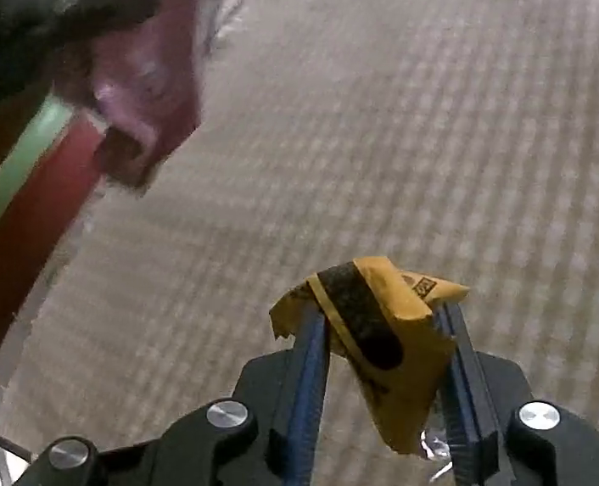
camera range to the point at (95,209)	33.9 centimetres
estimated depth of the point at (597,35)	19.7 centimetres
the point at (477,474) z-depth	6.9 centimetres
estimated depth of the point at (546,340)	15.0 centimetres
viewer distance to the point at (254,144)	28.3 centimetres
